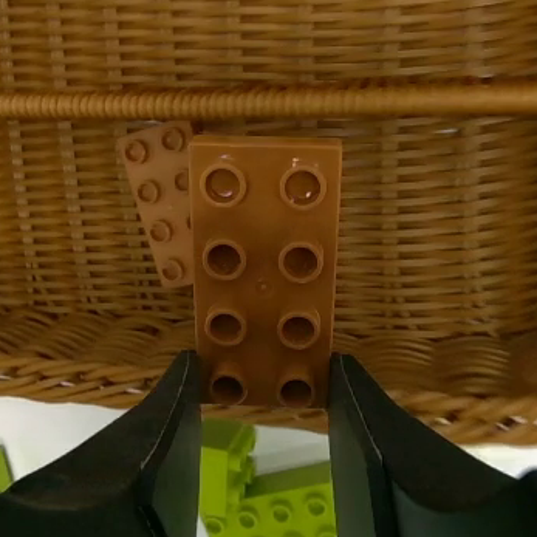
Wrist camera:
- Considering only the orange-brown lego at x=265, y=192 and the lime green brick at x=287, y=517, is the orange-brown lego at x=265, y=192 in the background or the foreground?
- the foreground
- For which would a laser rangefinder at the camera measure a longer light flight time: the orange-brown lego at x=265, y=192 or the lime green brick at x=287, y=517?
- the lime green brick
